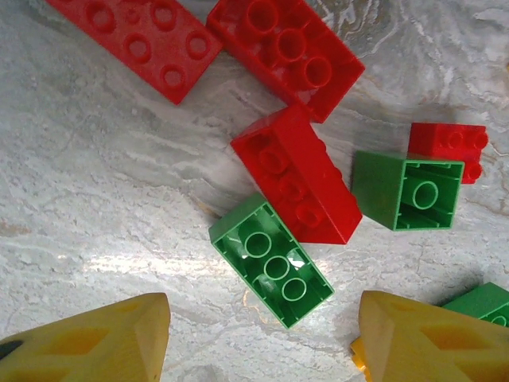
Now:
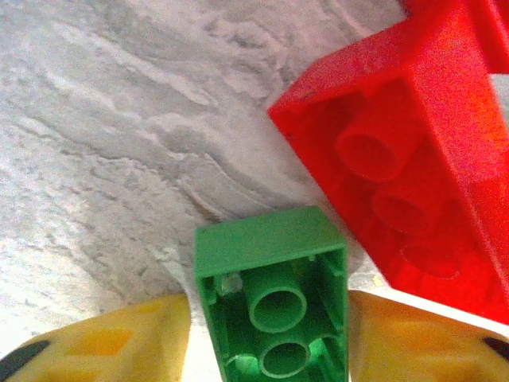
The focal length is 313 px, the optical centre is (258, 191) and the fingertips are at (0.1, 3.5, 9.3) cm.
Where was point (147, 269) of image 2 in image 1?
[178, 244]
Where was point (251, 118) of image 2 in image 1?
[219, 157]
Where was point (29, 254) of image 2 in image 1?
[118, 242]
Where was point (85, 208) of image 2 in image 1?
[145, 213]
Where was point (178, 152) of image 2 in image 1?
[187, 179]
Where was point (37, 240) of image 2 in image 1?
[122, 233]
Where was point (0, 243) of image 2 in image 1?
[105, 237]
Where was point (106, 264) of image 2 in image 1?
[156, 243]
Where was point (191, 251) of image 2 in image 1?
[200, 231]
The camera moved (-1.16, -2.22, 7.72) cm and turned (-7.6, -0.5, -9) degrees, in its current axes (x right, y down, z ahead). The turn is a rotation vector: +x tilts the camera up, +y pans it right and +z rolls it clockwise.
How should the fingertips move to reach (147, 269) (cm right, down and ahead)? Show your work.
Match in image 1: (178, 244)
Lens distortion: small
Without the rotation = (178, 244) rotated by (7.6, 0.5, 9) degrees = (178, 189)
Parallax in y = 189 − 269 = -80 px
Pixels from centre = 189 − 191 = -2 px
Depth = (focal length × move down − pixels from centre × move ahead) ÷ parallax = (313 × (-2.22) − (-2) × 7.72) ÷ (-80) = (-694.86 − (-15.44)) ÷ (-80) = -679.42 ÷ (-80) = 8.5 cm
Right of the camera = (x − centre x) × depth ÷ focal length = (147 − 258) × 8.5 ÷ 313 = -3.0 cm
Down from the camera = (y − centre y) × depth ÷ focal length = (269 − 191) × 8.5 ÷ 313 = 2.1 cm
Offset = (right, down, depth) − fingertips = (-3.0, 2.1, 8.5) − (0.1, 3.5, 9.3) = (-3.1, -1.4, -0.8) cm
Between the fingers? maybe
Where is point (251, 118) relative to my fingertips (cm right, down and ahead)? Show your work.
Match in image 1: (219, 157)
Lens distortion: small
Without the rotation = (219, 157) rotated by (7.6, 0.5, 9) degrees = (230, 109)
Parallax in x = 230 − 251 = -21 px
Pixels from centre = 230 − 258 = -28 px
Depth = (focal length × move right − pixels from centre × move ahead) ÷ parallax = (313 × (-1.16) − (-28) × 7.72) ÷ (-21) = (-363.08 − (-216.16)) ÷ (-21) = -146.92 ÷ (-21) = 7.0 cm
Right of the camera = (x − centre x) × depth ÷ focal length = (251 − 258) × 7.0 ÷ 313 = -0.2 cm
Down from the camera = (y − centre y) × depth ÷ focal length = (118 − 191) × 7.0 ÷ 313 = -1.6 cm
Offset = (right, down, depth) − fingertips = (-0.2, -1.6, 7.0) − (0.1, 3.5, 9.3) = (-0.3, -5.1, -2.3) cm
Between the fingers? no
